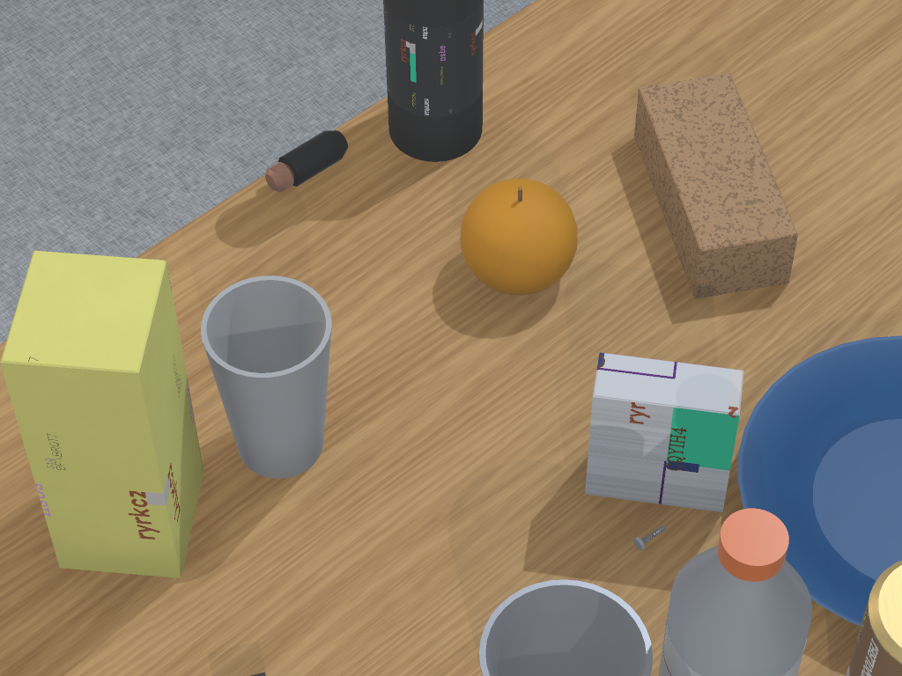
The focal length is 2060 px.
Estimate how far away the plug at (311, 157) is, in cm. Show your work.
Actual span: about 5.8 cm
Opposite edges: (268, 184), (345, 137)
Apparent span = sqrt((345 - 268)^2 + (184 - 137)^2) = 90 px
Distance from the camera = focal length * actual span / apparent span = 2060 * 5.8 / 90 = 132.8 cm
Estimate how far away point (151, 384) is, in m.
0.997
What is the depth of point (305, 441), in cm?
112.8
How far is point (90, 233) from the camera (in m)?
2.376
